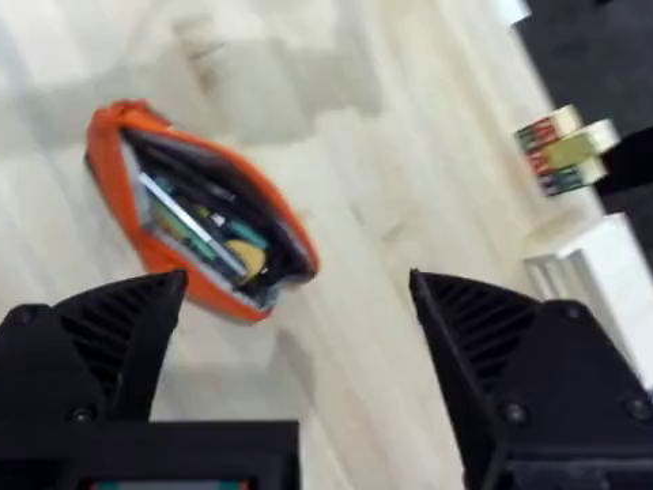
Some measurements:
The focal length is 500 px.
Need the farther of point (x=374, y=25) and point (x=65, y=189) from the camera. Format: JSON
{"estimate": "point (x=374, y=25)"}
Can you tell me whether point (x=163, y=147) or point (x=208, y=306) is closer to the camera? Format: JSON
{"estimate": "point (x=163, y=147)"}
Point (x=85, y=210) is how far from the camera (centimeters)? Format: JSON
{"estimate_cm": 42.7}
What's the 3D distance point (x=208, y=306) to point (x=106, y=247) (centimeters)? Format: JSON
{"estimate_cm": 10.6}
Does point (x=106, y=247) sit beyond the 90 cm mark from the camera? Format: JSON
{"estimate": false}
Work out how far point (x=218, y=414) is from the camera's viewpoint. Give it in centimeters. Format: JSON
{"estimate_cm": 44.6}
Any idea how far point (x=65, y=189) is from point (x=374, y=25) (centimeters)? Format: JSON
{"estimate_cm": 37.7}
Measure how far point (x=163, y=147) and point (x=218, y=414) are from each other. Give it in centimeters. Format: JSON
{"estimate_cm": 24.1}
